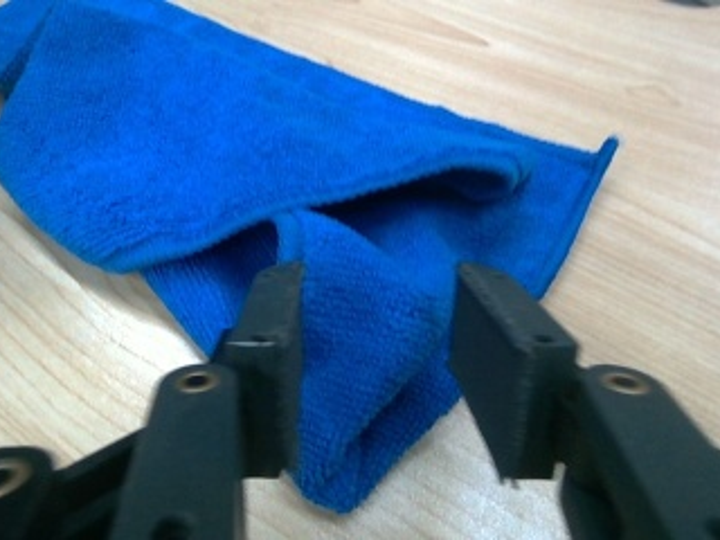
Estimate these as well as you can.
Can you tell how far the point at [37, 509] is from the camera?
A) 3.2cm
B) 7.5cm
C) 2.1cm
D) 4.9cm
D

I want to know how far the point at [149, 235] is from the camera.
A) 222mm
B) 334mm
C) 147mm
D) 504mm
C

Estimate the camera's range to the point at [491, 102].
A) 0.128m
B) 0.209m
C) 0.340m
B

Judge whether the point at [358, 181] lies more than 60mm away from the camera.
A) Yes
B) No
A

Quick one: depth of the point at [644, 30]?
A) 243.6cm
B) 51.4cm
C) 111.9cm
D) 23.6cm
D

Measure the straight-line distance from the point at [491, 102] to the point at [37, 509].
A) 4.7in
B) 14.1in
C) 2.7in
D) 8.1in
D

